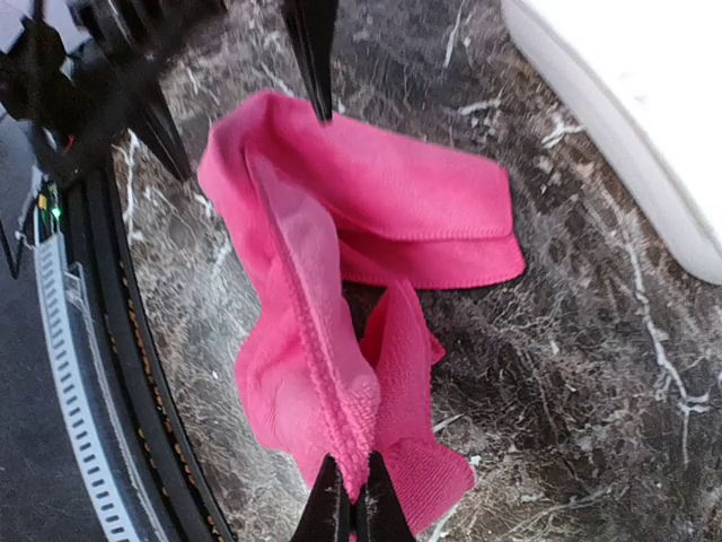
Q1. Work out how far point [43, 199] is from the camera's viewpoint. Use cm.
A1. Roughly 34.0 centimeters from the viewpoint.

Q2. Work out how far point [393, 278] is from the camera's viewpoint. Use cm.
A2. Roughly 24.9 centimeters from the viewpoint.

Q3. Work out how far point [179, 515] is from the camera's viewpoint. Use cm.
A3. Roughly 23.1 centimeters from the viewpoint.

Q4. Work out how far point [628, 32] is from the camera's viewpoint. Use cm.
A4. Roughly 27.9 centimeters from the viewpoint.

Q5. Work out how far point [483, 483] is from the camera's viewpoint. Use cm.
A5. Roughly 21.0 centimeters from the viewpoint.

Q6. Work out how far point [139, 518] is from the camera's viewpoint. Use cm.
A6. Roughly 23.0 centimeters from the viewpoint.

